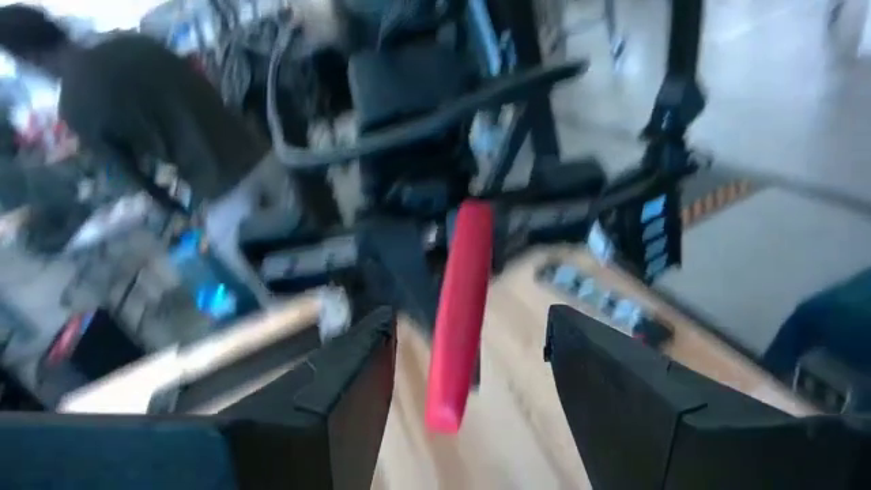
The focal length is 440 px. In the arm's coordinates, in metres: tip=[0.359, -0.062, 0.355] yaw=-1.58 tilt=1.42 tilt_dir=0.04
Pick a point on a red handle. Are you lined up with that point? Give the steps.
Red handle: at (456, 313)
Spot straight below the gripper: below the picture
Offset right in the picture ≈ -0.008 m
Offset up in the picture ≈ 0.022 m
Picture right, in the arm's axes = (cos(yaw), sin(yaw)) = (cos(-1.58), sin(-1.58)) = (-0.009, -1.000)
Picture up, in the arm's axes = (-sin(yaw), cos(yaw)) = (1.000, -0.009)
Move = offset right × picture right + offset up × picture up = -0.008 × (-0.009, -1.000) + 0.022 × (1.000, -0.009) = (0.022, 0.008) m
New position = tip + move = (0.359, -0.062) + (0.022, 0.008) = (0.381, -0.054) m
Distance to move = √(0.022² + 0.008²) = 0.023 m
Lined up (within 0.02 m)? 0.023 ≥ 0.02, so no
